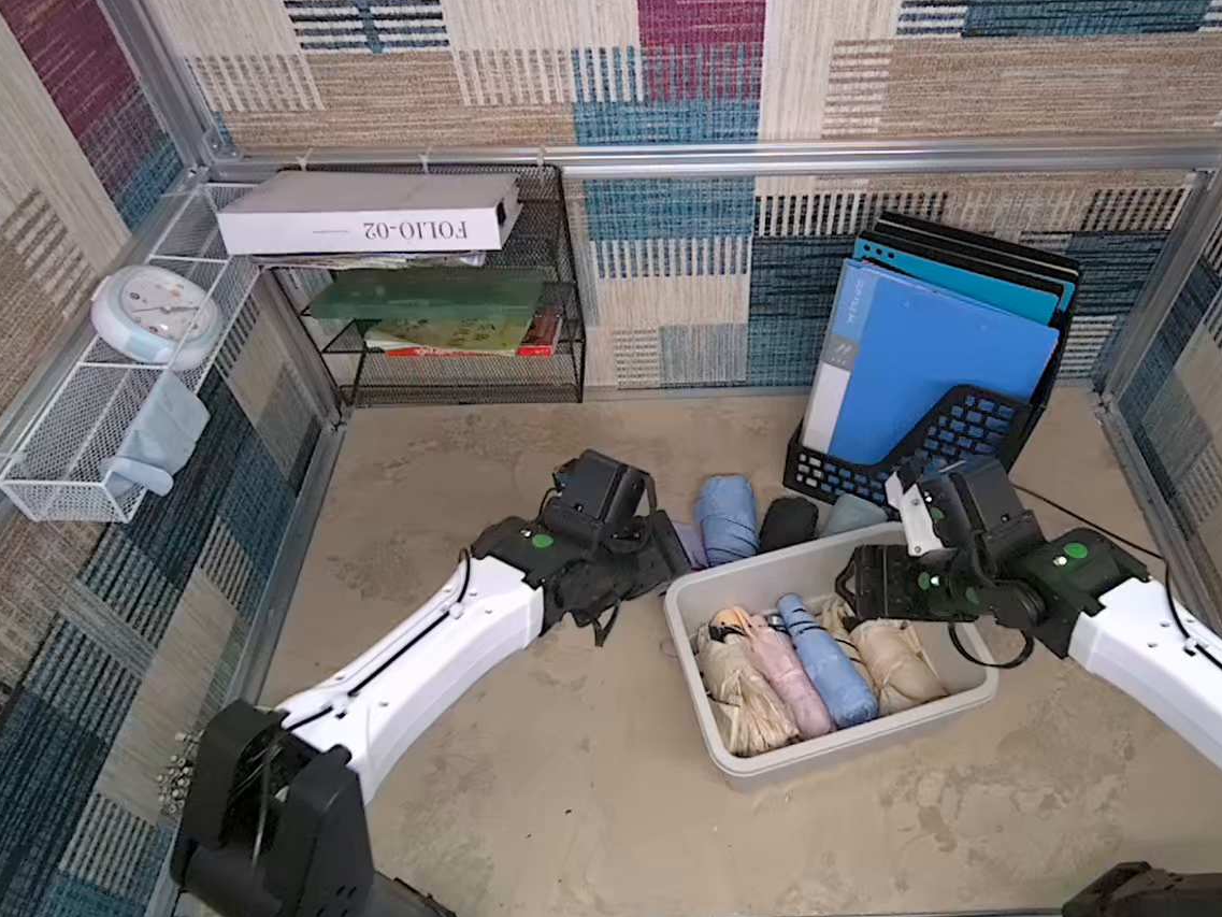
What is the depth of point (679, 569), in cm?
77.2
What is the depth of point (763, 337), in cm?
120.4
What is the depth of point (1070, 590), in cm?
54.8
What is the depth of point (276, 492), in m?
1.121
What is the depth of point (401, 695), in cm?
47.9
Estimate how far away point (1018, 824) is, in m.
0.845
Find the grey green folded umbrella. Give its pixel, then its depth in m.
(848, 512), 1.051 m
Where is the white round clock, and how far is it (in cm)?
(169, 316), 77.0 cm
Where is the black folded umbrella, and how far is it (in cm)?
(789, 519), 106.3 cm
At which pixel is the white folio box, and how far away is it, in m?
(289, 213), 0.812 m
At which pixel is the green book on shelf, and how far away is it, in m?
(347, 294), 0.994 m
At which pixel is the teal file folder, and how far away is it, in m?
(1037, 295), 0.893 m
